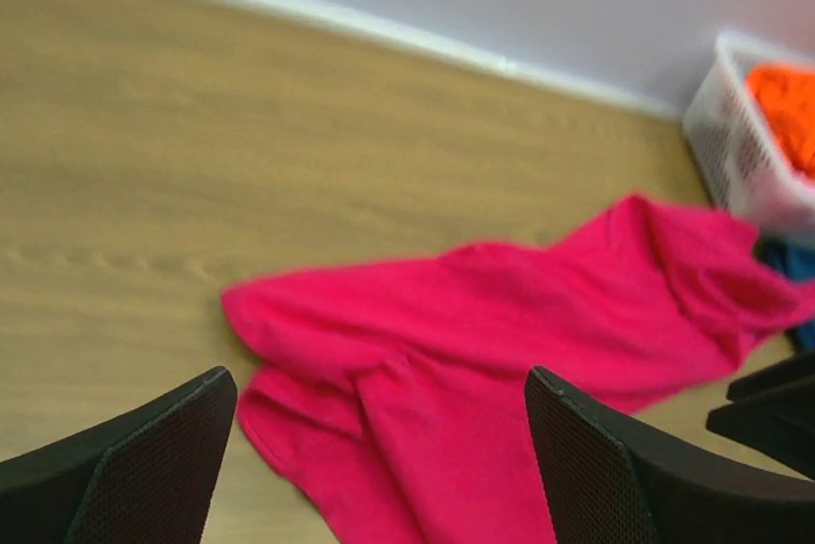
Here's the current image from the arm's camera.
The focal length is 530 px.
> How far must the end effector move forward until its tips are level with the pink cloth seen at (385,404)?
9.3 centimetres
